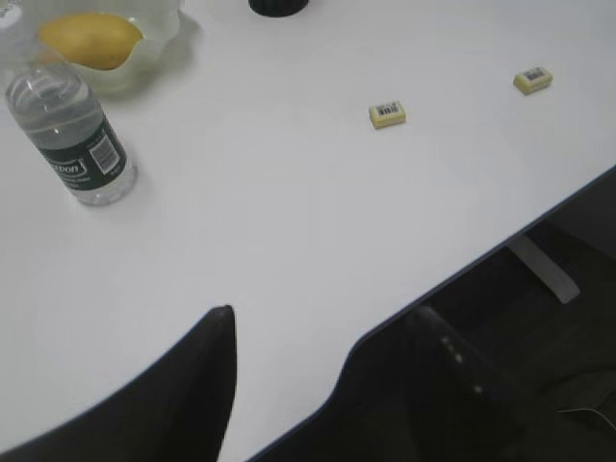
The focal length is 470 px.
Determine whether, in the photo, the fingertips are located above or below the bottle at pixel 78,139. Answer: The fingertips appear below the bottle at pixel 78,139 in the photo.
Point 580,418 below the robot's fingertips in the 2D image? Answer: Yes.
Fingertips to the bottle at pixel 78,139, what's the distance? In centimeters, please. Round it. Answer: Looks like 32 cm.
